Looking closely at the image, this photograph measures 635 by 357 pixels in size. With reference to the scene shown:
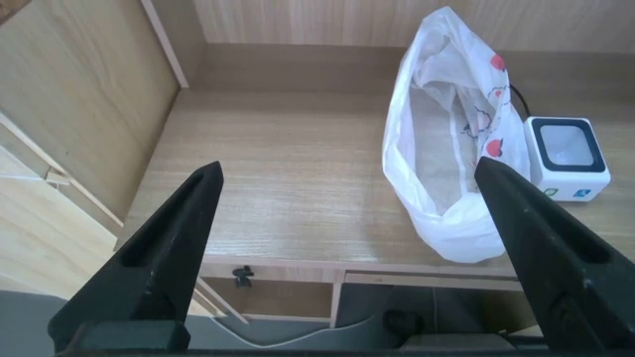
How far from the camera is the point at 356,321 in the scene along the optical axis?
92.3 centimetres

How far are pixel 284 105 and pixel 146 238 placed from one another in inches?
17.80

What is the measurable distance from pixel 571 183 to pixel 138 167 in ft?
1.826

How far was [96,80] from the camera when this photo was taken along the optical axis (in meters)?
0.370

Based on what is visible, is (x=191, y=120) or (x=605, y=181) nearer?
(x=605, y=181)

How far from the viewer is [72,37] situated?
33.3cm

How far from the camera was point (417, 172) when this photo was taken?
0.445 meters

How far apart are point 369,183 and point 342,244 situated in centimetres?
9.5

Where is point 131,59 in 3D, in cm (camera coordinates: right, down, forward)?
(-23.7, -16.4, 42.4)

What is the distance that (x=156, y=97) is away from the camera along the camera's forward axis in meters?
0.484

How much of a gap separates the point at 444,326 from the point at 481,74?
73.1 centimetres

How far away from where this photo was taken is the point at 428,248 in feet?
1.269

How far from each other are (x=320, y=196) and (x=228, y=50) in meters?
0.353

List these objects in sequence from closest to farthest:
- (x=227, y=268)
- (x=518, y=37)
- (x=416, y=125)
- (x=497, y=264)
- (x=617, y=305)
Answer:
1. (x=617, y=305)
2. (x=497, y=264)
3. (x=227, y=268)
4. (x=416, y=125)
5. (x=518, y=37)

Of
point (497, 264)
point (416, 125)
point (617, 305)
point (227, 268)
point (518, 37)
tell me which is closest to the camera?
point (617, 305)

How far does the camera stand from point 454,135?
1.572 ft

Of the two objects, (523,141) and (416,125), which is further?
(416,125)

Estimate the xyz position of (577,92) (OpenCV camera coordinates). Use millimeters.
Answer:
(434, -155, 536)

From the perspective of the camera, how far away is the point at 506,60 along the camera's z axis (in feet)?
1.895

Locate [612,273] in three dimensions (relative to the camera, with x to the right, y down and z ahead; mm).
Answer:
(67, 19, 73)

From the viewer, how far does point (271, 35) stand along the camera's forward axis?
1.925ft

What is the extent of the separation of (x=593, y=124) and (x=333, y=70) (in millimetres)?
413

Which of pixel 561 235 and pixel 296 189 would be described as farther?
pixel 296 189
